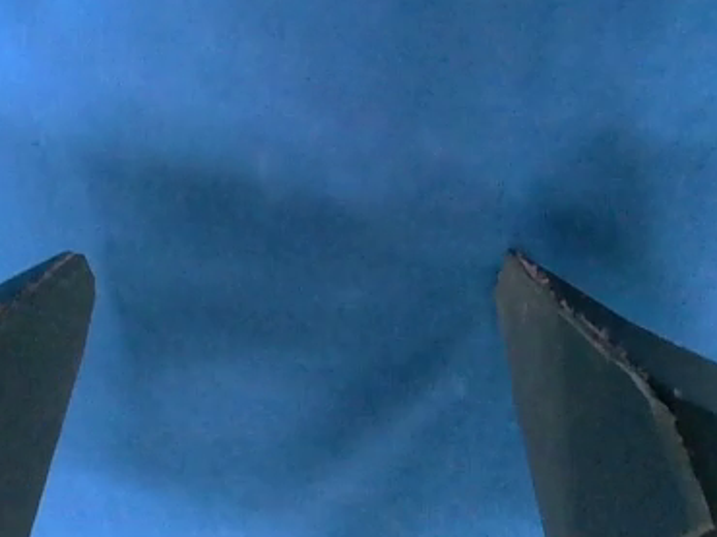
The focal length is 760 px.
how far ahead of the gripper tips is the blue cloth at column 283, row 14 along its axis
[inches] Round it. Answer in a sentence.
The gripper's remaining advance to be level with the blue cloth at column 283, row 14 is 1 inch.
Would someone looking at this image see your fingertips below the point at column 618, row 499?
No.
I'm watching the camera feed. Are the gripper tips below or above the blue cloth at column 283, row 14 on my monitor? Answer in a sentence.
In the camera image, the gripper tips are below the blue cloth at column 283, row 14.
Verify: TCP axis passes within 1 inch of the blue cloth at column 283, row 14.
no
